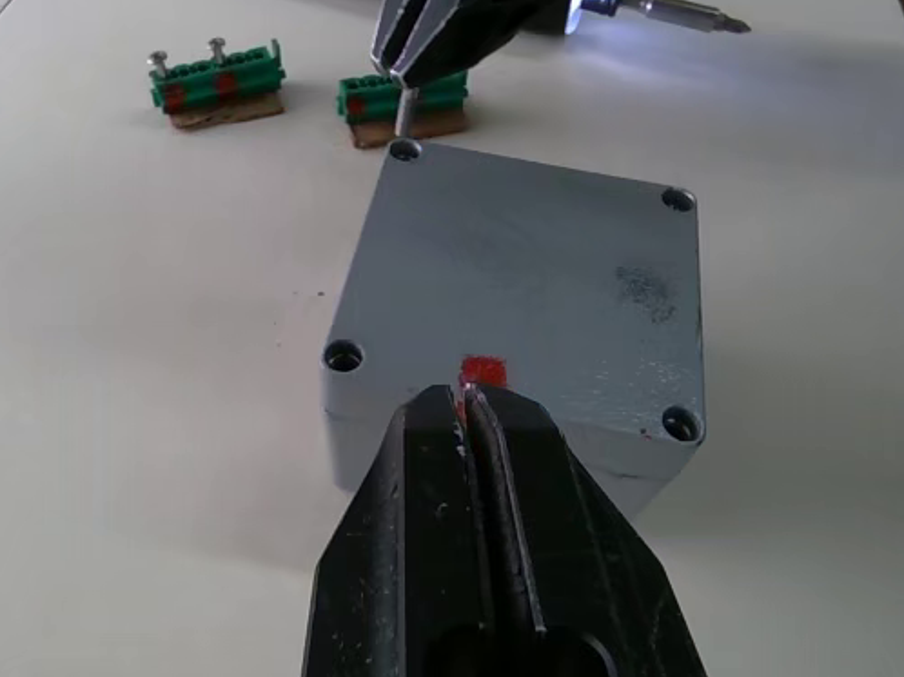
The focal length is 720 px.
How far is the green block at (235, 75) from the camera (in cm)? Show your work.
Real size ≈ 4.8 cm
Edge pixels: (154, 97), (280, 64)
Size in pixels = √((280 − 154)² + (97 − 64)²) = 130 px
Depth = focal length × real size ÷ size in pixels = 720 × 4.8 ÷ 130 = 26.6 cm
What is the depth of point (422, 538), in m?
0.064
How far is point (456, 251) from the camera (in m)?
0.158
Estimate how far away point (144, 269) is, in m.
0.226
